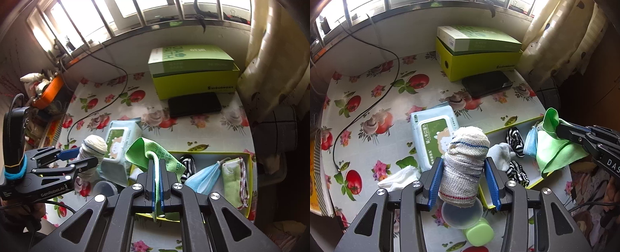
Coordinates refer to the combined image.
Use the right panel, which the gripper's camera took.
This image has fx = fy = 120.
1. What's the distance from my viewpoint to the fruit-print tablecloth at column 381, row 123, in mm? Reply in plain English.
The distance from the camera to the fruit-print tablecloth at column 381, row 123 is 271 mm.
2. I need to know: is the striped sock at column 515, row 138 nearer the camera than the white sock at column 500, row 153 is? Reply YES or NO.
NO
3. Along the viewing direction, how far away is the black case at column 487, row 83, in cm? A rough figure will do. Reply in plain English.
Along the camera's viewing axis, the black case at column 487, row 83 is 36 cm out.
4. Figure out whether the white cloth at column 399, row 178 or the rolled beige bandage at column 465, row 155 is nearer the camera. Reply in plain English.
Looking at the rolled beige bandage at column 465, row 155 and the white cloth at column 399, row 178, the camera sits closer to the rolled beige bandage.
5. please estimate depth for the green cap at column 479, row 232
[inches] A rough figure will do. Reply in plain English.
From the viewpoint of this photo, the green cap at column 479, row 232 is 6 in away.
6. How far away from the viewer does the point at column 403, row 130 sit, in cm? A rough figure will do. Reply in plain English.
In camera coordinates, the point at column 403, row 130 has a depth of 27 cm.
